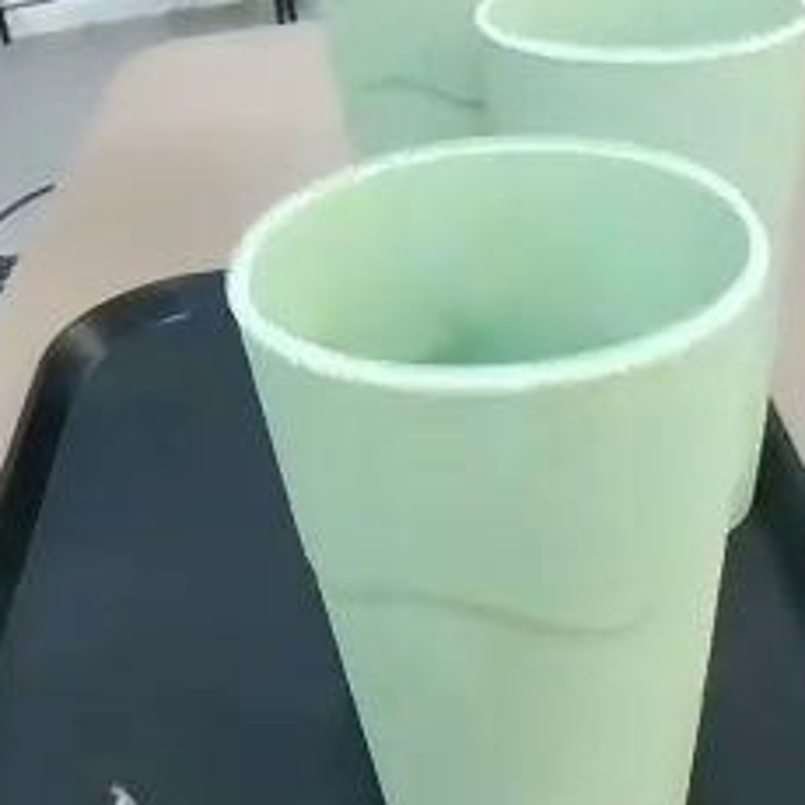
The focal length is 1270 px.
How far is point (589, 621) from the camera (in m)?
0.20
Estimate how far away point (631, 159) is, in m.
0.23
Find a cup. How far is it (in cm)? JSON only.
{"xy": [561, 453], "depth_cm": 17.7}
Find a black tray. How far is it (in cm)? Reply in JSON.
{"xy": [134, 645], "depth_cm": 36.1}
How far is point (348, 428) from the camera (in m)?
0.18
